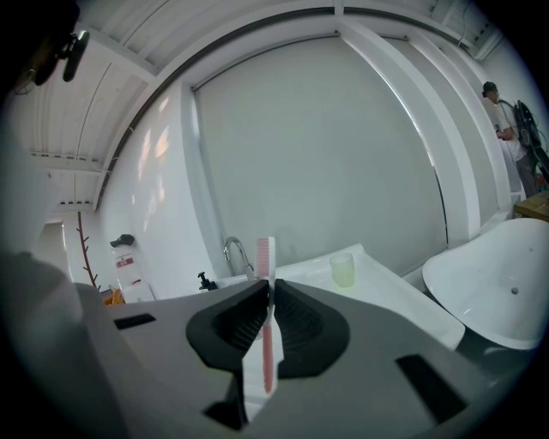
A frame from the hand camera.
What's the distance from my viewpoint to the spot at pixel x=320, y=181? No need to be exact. approx. 67 cm
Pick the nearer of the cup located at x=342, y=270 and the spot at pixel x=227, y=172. the cup located at x=342, y=270
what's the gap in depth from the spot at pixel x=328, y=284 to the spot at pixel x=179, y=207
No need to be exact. approx. 28 cm
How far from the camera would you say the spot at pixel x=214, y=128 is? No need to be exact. approx. 81 cm
